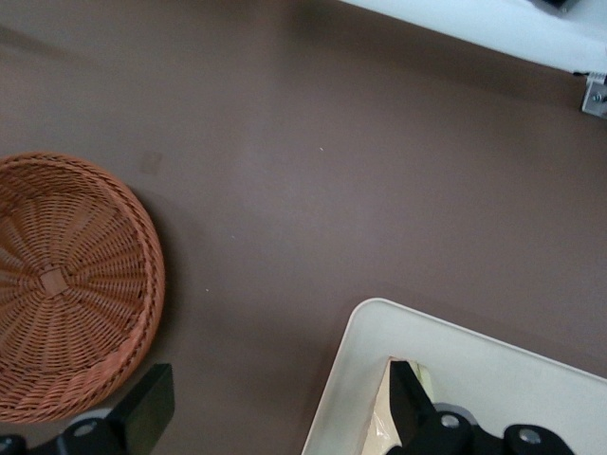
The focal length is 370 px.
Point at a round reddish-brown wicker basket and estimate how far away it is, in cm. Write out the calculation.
Location: (82, 269)
Opposite edges: (82, 160), (82, 409)
Span in pixels = 409 - 160 = 249 px
Real span ≈ 27.0 cm
Depth = focal length · real span / span in pixels = 370 · 27.0 / 249 = 40.1 cm
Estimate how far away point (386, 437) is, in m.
0.421
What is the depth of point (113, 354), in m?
0.422
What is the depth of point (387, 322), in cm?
43.2
